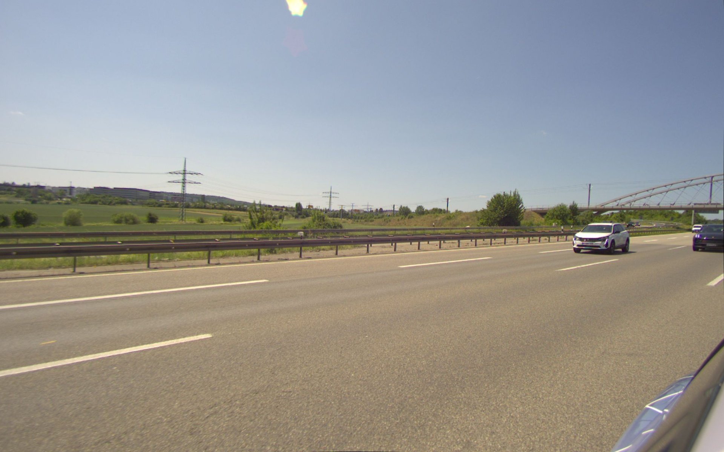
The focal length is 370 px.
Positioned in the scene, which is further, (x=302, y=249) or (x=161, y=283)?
(x=302, y=249)

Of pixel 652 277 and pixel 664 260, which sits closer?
pixel 652 277

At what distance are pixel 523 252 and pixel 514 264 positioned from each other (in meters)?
6.80

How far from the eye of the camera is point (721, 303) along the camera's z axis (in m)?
7.22

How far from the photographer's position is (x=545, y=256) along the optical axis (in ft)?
56.3

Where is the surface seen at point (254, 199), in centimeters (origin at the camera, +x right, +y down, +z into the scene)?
(-961, -196, 3504)

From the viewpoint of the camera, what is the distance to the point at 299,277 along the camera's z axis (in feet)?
33.3

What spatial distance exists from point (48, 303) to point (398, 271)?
27.6ft

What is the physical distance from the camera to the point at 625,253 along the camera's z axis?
763 inches

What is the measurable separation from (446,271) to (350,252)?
800cm

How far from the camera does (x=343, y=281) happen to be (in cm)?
953

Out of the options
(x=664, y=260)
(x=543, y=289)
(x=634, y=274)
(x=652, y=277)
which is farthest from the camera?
(x=664, y=260)

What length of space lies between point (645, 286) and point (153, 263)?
1535 centimetres

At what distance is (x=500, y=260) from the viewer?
15103mm

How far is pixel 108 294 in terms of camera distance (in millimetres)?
7620

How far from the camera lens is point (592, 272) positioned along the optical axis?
451 inches

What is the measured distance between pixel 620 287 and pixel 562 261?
20.8 feet

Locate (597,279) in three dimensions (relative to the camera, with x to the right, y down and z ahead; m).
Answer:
(6.56, 1.51, 10.21)

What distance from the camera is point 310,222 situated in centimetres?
3691

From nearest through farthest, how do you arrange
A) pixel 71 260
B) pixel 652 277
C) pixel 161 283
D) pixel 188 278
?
pixel 161 283
pixel 188 278
pixel 652 277
pixel 71 260

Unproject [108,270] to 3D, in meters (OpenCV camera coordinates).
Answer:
(-7.74, 1.46, 11.65)

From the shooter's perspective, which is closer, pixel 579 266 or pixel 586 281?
pixel 586 281

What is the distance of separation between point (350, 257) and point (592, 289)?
9.34m
